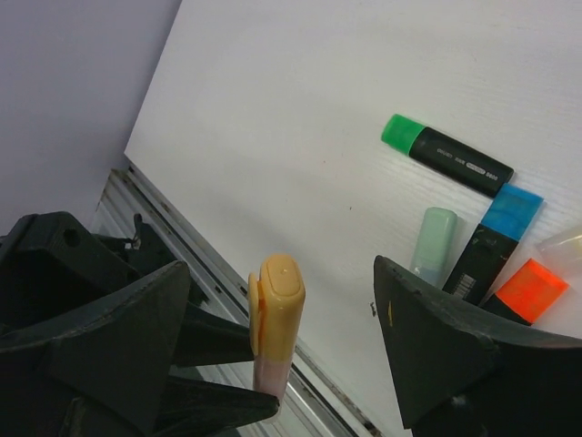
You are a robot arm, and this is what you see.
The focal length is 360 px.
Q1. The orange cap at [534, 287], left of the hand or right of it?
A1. Easy: right.

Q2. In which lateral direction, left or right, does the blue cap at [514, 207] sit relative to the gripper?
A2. That's right.

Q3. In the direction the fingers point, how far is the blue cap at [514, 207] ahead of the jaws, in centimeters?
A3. 7.9 cm ahead.

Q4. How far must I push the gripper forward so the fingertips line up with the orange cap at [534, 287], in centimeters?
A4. 3.0 cm.

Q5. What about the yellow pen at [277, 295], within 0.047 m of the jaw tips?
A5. Yes.

